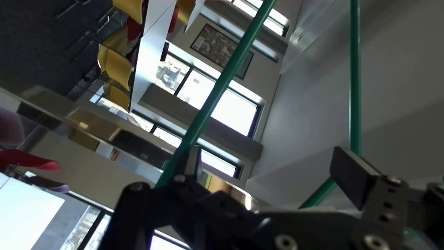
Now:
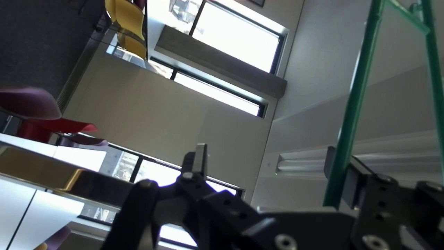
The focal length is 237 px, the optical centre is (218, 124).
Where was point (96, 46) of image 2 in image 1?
[81, 93]
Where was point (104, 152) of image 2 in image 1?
[61, 201]
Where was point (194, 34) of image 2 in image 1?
[178, 95]
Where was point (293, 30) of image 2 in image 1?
[269, 101]
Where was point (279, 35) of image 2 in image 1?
[257, 104]
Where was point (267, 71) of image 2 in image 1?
[245, 134]
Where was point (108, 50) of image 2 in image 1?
[92, 99]
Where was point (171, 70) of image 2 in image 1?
[151, 124]
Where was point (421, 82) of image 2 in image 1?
[378, 141]
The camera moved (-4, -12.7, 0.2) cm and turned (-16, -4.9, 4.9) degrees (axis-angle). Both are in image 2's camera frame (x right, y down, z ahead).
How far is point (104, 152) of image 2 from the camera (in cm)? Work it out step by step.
In image 1: (61, 201)
Lens distortion: small
Without the rotation = (61, 201) rotated by (16, 4.9, -4.9) degrees = (100, 141)
Shift in y = 141 − 152 = -11 px
Pixels from centre = 141 − 124 = 17 px
Depth = (focal length × move down − pixels from centre × move ahead) / shift = (237 × (-12.7) − 17 × 0.2) / (-11) = (-3009.9 − 3.4) / (-11) = -3013.3 / (-11) = 273.9 cm
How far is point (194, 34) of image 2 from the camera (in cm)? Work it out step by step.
In image 1: (178, 95)
Lens distortion: small
Without the rotation = (178, 95) rotated by (16, 4.9, -4.9) degrees = (191, 27)
Shift in y = 27 − 34 = -7 px, too small to triangulate
Depth ≈ 420.3 cm
